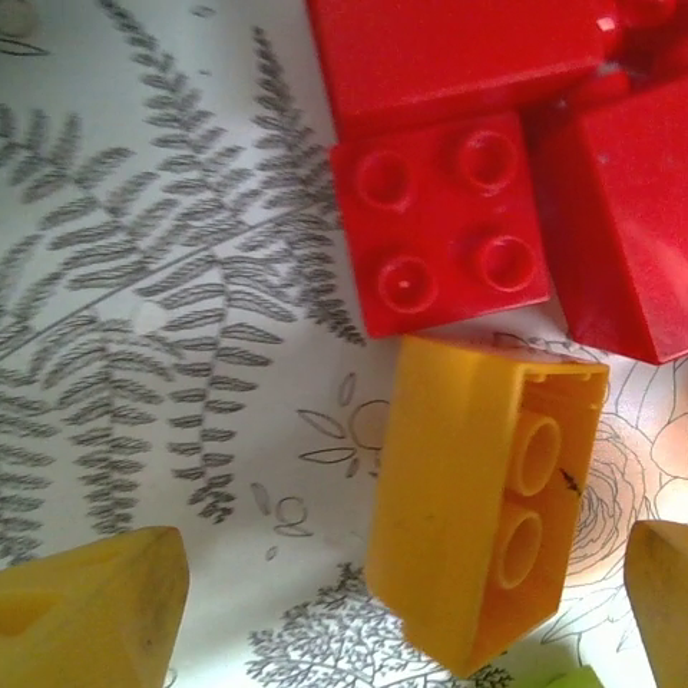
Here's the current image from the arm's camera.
(1) sideways and vertical correction to aim the gripper at the orange-yellow lego at (483, 502)? Answer in meters.
Solution: right: 0.011 meters, up: 0.015 meters
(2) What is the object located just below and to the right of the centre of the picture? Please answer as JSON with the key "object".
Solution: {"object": "toy building brick"}
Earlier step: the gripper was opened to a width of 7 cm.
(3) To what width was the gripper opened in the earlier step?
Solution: 7 cm
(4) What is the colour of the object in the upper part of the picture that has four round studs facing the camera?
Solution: The object with four round studs is red.
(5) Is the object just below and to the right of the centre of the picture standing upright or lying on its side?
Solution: Lying on its side
